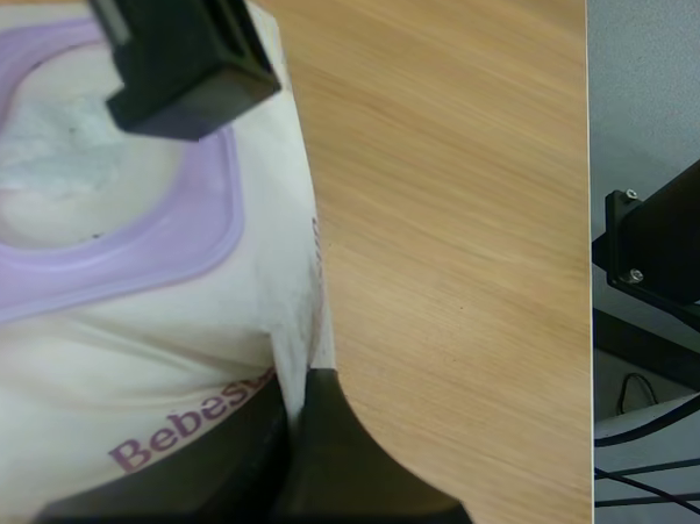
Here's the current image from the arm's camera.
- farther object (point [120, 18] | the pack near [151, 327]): The pack near [151, 327].
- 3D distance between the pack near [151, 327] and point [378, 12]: 31.9 cm.
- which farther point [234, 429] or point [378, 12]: Point [378, 12].
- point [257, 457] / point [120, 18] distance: 6.9 cm.
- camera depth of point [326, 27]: 31.0 cm.
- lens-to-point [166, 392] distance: 10.3 cm.
